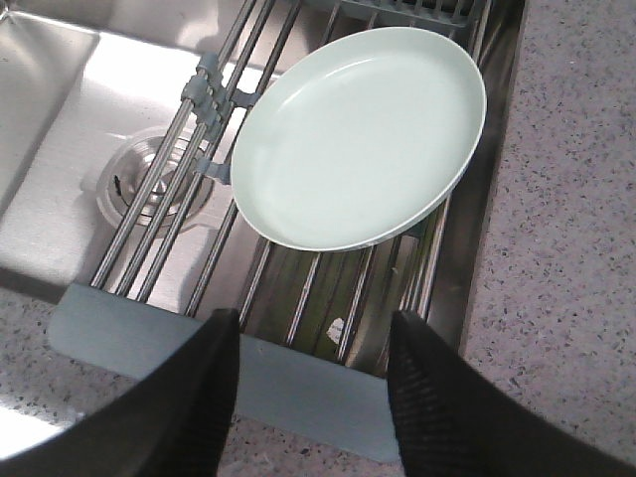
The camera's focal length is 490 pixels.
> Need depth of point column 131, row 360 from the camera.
24.3 centimetres.
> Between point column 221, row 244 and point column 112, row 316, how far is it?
12.4 centimetres.
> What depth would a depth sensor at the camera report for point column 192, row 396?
7.8 centimetres.
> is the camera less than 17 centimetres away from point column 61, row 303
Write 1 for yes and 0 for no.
0
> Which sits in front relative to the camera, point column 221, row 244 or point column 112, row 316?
Point column 112, row 316.
